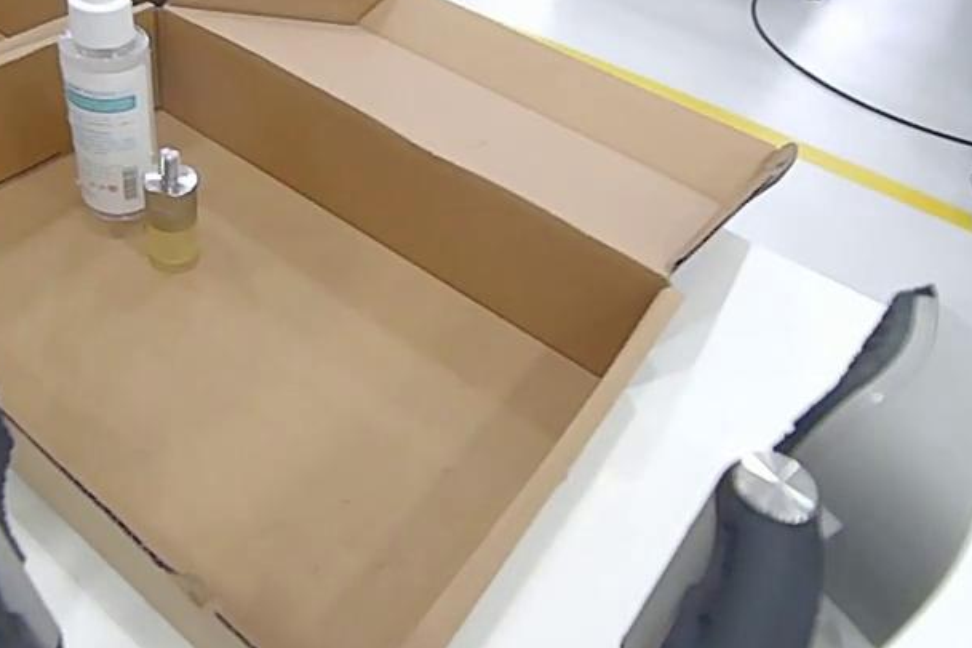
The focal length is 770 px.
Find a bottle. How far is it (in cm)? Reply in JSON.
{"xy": [104, 55], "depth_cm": 34.1}
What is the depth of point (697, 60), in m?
2.105
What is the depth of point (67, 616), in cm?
26.3
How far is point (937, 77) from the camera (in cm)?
227.6
